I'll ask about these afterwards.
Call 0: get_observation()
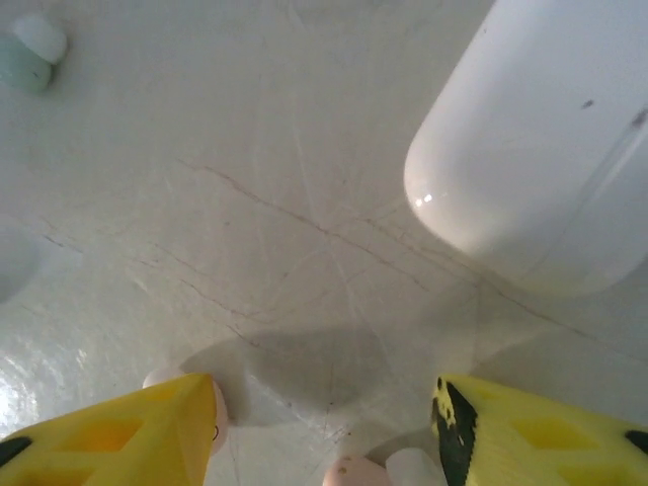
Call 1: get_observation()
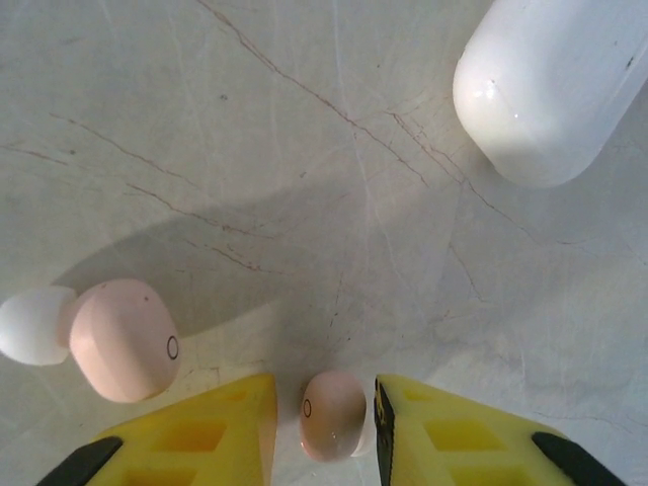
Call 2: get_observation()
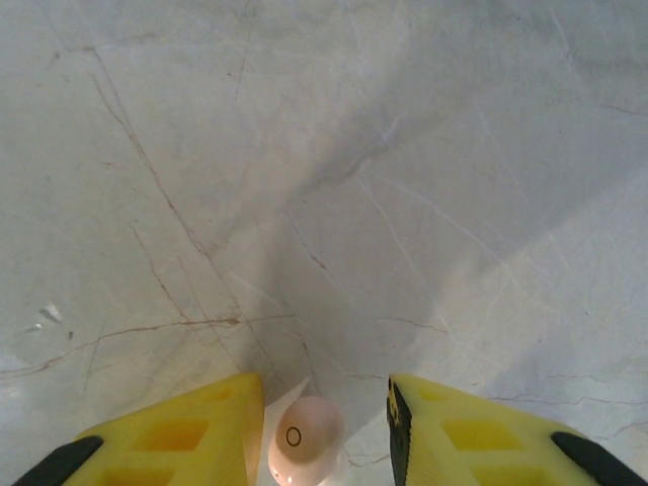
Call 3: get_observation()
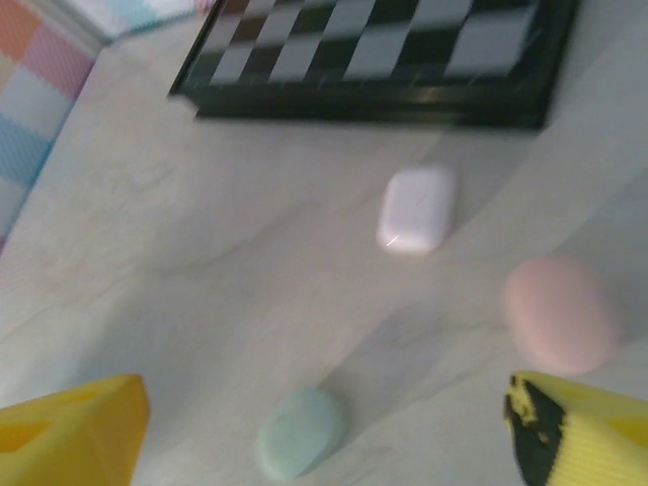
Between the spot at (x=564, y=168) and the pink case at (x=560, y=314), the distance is 0.099 metres.
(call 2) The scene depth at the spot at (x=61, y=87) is 0.067 metres.
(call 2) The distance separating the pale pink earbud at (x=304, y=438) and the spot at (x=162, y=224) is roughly 0.056 metres.
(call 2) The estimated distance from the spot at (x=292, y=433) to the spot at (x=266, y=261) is 0.040 metres.
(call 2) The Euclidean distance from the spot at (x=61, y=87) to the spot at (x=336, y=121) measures 0.052 metres.
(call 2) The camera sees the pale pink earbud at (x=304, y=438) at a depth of 0.090 metres.
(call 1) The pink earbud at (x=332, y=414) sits 0.088 metres from the camera.
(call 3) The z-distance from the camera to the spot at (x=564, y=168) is 0.241 metres.
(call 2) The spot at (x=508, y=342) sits 0.125 metres from the camera.
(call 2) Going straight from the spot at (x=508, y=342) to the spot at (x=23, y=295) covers 0.128 metres.
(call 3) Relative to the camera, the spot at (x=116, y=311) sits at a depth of 0.401 metres.
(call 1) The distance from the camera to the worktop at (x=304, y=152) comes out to 0.081 metres.
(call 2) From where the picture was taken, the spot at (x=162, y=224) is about 0.078 metres away.
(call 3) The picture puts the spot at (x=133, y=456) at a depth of 0.089 metres.
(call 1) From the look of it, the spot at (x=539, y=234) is 0.126 metres from the camera.
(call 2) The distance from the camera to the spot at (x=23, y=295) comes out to 0.072 metres.
